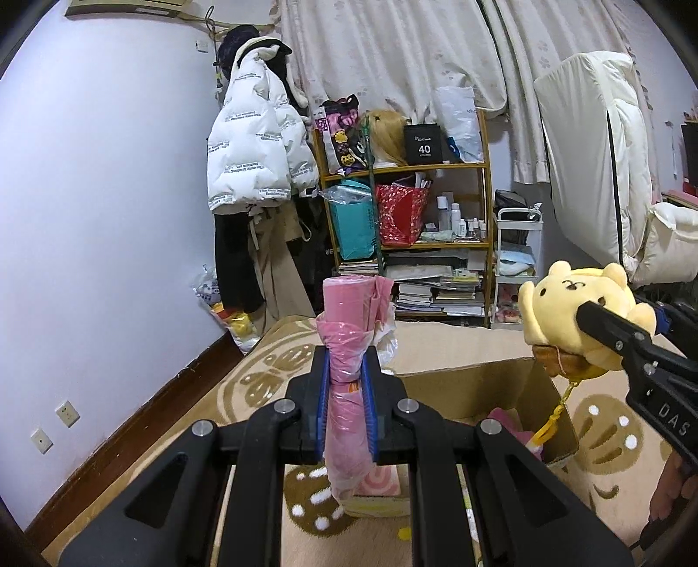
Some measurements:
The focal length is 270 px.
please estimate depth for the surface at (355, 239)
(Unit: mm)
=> 1086 millimetres
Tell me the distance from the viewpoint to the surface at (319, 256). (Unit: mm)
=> 1258 millimetres
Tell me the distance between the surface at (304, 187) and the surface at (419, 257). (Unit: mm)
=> 568 millimetres
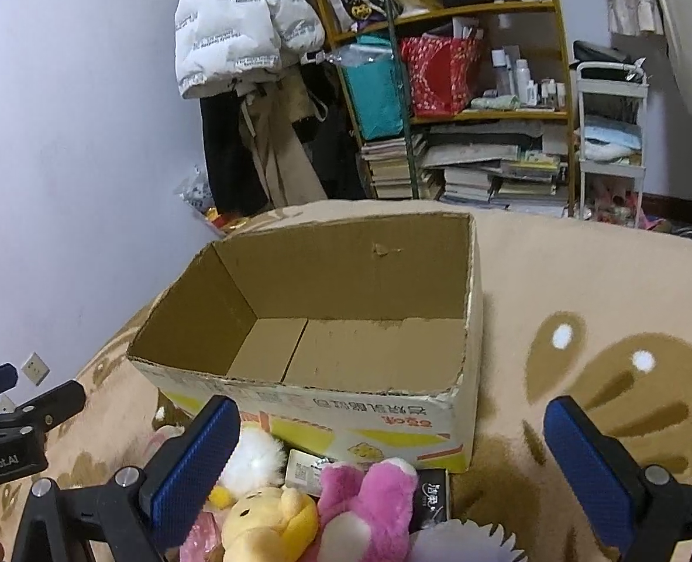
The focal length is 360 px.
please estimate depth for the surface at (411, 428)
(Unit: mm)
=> 168 millimetres
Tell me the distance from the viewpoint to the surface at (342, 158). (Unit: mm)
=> 1234 millimetres
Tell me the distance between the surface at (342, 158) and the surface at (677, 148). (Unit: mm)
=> 1191 millimetres
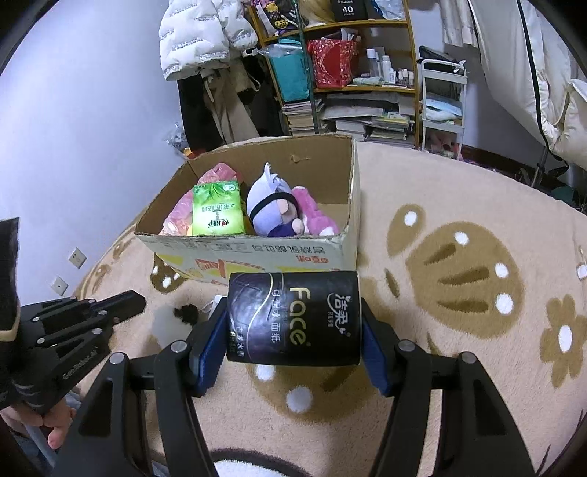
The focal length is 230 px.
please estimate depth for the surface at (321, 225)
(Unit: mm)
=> 210 millimetres
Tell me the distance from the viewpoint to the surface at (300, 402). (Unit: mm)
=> 170 millimetres
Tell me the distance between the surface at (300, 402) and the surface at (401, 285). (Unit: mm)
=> 156 millimetres
